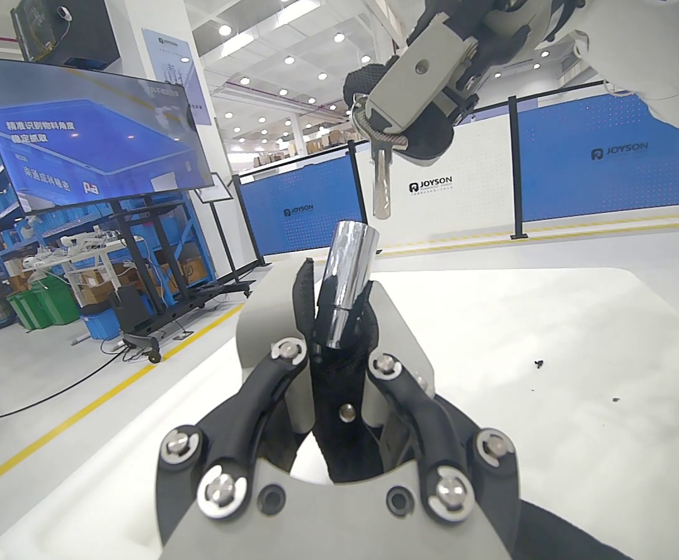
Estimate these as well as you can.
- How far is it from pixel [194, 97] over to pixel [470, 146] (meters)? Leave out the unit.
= 2.750
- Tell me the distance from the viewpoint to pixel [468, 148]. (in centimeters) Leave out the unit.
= 268.6
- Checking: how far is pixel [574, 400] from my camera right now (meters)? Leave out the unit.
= 0.262
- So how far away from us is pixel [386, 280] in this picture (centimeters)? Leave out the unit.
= 64.6
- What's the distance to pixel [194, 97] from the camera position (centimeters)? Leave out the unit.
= 302.1
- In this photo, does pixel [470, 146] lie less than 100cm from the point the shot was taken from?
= Nope
